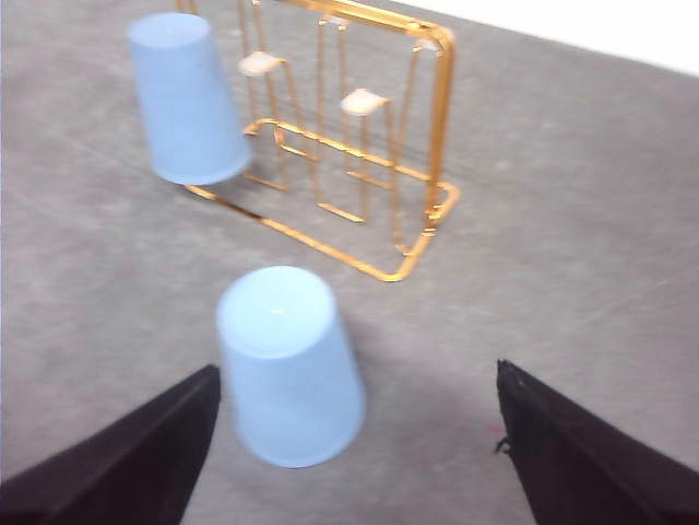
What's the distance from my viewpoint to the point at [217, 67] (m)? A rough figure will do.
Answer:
Approx. 0.37 metres
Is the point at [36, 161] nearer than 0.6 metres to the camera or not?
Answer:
Yes
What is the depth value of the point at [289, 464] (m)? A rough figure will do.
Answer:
Approx. 0.30 metres
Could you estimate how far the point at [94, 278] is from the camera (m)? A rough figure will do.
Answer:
Approx. 0.40 metres
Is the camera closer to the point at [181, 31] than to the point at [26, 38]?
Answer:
Yes
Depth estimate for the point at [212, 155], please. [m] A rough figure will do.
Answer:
Approx. 0.40 metres
